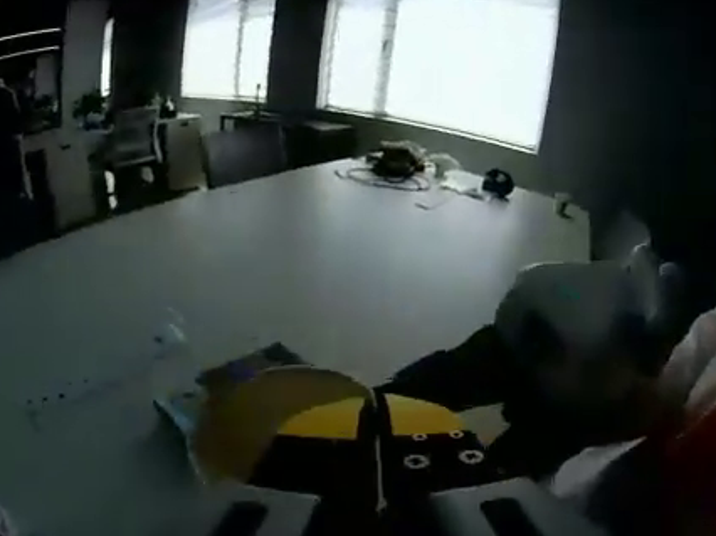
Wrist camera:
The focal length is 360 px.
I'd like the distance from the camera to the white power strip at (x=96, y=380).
1.3 ft.

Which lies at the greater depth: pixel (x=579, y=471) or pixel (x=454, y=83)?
Pixel (x=454, y=83).

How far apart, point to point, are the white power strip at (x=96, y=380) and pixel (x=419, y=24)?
8.4 ft.

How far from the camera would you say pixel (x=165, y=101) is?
9.7 ft.

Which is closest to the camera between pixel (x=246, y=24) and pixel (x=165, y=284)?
Pixel (x=165, y=284).

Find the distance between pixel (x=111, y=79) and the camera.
13.5 ft.

